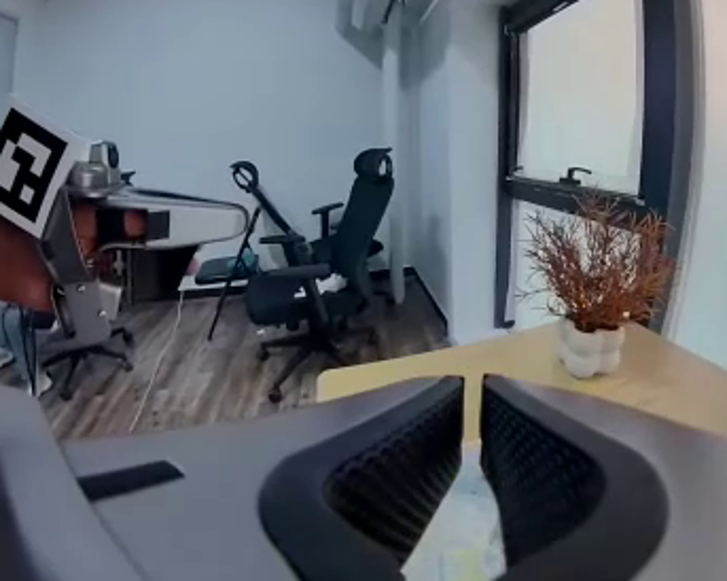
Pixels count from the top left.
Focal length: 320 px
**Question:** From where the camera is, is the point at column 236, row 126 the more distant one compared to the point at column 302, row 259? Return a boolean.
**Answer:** True

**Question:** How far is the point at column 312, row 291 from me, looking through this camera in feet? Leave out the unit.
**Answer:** 4.6

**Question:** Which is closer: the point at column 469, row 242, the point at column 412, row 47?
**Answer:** point at column 469, row 242

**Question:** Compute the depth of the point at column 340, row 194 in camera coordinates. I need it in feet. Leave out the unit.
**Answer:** 8.1

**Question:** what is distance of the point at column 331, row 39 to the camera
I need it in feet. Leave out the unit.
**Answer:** 6.6

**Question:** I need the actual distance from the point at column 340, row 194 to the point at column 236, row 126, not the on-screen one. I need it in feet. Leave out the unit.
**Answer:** 3.0

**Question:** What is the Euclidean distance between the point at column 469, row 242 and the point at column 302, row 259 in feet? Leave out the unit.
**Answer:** 3.1

